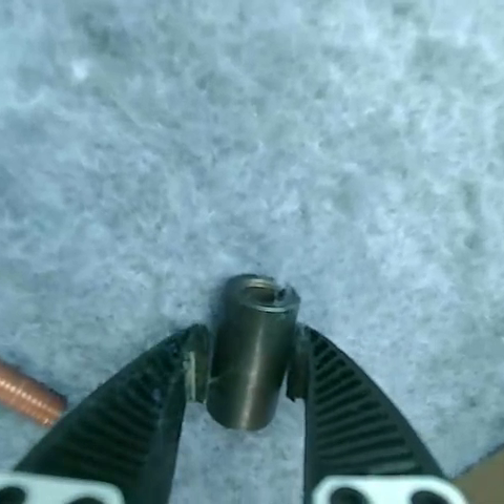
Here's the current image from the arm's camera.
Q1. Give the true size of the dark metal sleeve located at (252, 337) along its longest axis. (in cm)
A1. Around 3.7 cm

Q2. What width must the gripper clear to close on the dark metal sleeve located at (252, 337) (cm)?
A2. Around 1.9 cm

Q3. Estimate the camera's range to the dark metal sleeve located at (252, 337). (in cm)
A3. Around 10.5 cm

